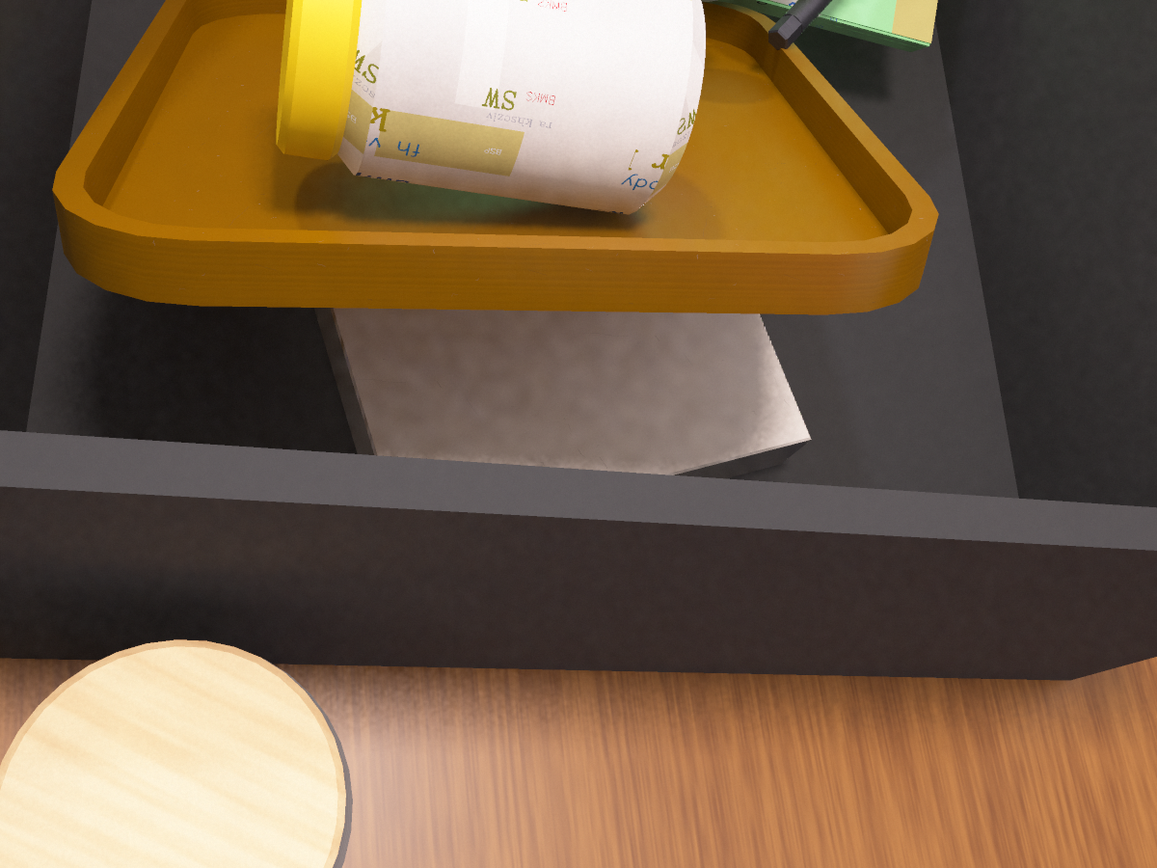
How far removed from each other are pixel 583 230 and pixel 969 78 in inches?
12.05

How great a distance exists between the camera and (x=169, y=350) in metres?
0.414

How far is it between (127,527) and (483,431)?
0.170 m

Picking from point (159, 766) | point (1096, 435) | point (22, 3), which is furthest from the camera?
point (1096, 435)

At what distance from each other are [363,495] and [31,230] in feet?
0.663

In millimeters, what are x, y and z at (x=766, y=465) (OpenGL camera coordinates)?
(72, -12, -455)

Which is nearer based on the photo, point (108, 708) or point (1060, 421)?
point (108, 708)

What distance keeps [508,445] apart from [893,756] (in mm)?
184

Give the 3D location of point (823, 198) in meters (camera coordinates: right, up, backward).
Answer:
(0.074, 0.071, -0.355)

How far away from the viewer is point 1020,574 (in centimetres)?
30.6

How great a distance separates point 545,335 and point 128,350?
0.144m

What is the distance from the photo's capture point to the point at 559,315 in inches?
16.85

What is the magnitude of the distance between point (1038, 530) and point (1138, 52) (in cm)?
24.8

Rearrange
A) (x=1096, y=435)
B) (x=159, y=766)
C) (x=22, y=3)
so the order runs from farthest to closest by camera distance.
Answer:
(x=1096, y=435), (x=22, y=3), (x=159, y=766)

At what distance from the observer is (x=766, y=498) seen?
0.264 m

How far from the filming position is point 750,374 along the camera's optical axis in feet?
1.446

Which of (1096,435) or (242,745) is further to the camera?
(1096,435)

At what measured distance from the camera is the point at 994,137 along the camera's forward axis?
20.61 inches

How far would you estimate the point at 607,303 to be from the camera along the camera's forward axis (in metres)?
0.290

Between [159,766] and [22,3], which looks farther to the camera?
[22,3]

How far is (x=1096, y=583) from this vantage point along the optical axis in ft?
1.045

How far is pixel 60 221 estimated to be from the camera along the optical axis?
28.7 centimetres

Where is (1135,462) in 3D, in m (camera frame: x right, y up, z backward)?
(0.200, -0.010, -0.425)
